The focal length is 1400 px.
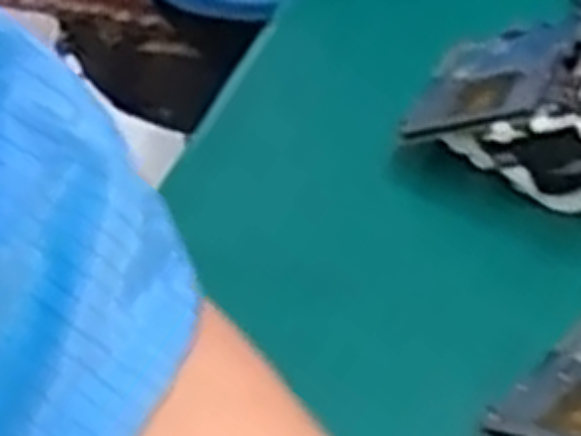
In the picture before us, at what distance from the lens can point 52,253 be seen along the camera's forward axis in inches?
12.91

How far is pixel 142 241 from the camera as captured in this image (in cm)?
33.2

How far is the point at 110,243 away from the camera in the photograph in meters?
0.33

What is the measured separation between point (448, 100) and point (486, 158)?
38 mm

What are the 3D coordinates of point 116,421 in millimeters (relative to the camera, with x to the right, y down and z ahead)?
(-39, 45, 313)

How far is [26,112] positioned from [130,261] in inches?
1.65

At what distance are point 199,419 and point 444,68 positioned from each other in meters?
0.27

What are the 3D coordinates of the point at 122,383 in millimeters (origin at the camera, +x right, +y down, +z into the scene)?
(-38, 37, 316)

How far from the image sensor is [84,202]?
13.03 inches

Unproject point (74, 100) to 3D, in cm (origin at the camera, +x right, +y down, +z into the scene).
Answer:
(-5.0, -2.7, 33.2)

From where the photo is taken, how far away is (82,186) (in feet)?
1.09

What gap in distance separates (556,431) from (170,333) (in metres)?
0.14

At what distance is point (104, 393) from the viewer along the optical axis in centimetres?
31.4

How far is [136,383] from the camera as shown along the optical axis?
31.6cm

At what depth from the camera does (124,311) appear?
1.058 ft

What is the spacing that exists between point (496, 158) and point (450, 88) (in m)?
0.05

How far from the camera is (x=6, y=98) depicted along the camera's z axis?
1.077 ft
